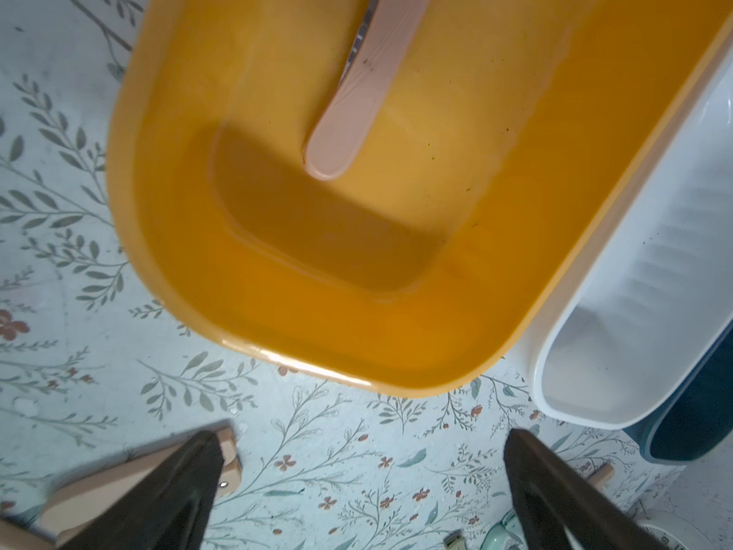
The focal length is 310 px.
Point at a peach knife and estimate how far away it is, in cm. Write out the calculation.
Pixel: (360, 95)
Edges: (343, 75), (386, 95)
Span in pixels = √((386 − 343)² + (95 − 75)²) = 47 px
True span ≈ 2.0 cm
Distance from the camera = focal length × true span ÷ span in pixels = 310 × 2.0 ÷ 47 = 13.2 cm
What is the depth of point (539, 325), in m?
0.150
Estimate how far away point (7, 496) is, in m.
0.161
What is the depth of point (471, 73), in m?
0.153
